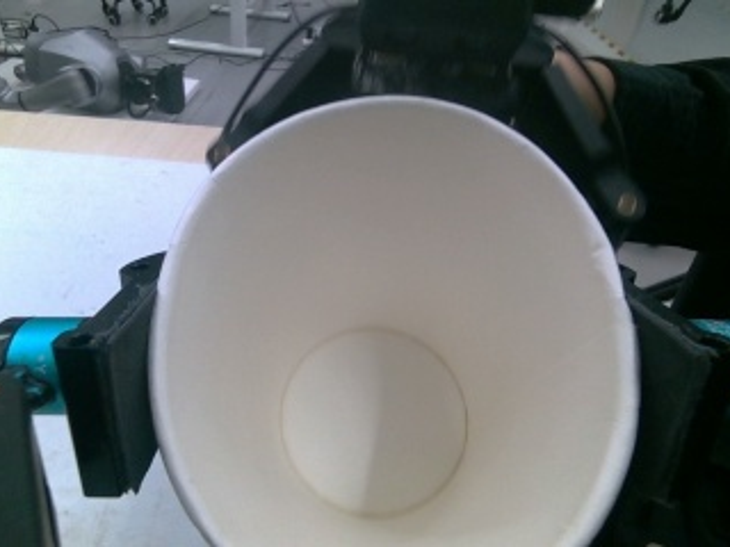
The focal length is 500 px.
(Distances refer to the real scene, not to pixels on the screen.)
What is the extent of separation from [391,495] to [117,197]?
0.368 metres

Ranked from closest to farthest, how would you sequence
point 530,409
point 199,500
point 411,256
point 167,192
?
point 199,500
point 530,409
point 411,256
point 167,192

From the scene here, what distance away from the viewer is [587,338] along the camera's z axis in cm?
8.2

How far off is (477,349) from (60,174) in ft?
1.398

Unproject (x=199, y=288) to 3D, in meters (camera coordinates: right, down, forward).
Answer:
(-0.029, 0.003, 0.083)

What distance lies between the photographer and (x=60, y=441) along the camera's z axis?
23.5cm

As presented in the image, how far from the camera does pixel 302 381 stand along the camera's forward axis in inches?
4.94

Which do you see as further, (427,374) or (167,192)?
(167,192)

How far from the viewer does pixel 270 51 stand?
251.5 cm

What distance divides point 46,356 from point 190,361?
2.1 cm

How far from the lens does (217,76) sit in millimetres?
2243

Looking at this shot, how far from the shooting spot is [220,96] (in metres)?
2.086

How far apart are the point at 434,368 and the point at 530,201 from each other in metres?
0.056

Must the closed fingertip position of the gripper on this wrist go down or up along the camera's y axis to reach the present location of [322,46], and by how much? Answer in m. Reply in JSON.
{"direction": "up", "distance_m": 0.077}

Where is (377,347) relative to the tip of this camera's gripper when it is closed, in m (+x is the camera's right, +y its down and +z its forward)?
(0.003, 0.013, 0.020)

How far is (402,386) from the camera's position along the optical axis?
0.129m

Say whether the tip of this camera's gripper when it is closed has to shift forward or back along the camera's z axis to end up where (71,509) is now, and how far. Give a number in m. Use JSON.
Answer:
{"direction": "forward", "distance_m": 0.098}

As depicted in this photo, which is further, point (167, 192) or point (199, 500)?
point (167, 192)

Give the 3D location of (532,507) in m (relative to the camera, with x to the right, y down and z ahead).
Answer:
(0.026, 0.037, 0.080)

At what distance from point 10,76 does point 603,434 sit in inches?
93.38

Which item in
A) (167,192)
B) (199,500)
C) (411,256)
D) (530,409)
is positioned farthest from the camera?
(167,192)

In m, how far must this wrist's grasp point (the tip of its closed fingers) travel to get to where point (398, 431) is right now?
0.034

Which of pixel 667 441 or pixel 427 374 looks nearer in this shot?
pixel 667 441

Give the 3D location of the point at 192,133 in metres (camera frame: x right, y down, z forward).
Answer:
(-0.179, -0.146, 0.499)

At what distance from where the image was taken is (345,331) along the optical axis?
0.433 feet

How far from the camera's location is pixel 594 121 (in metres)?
0.154
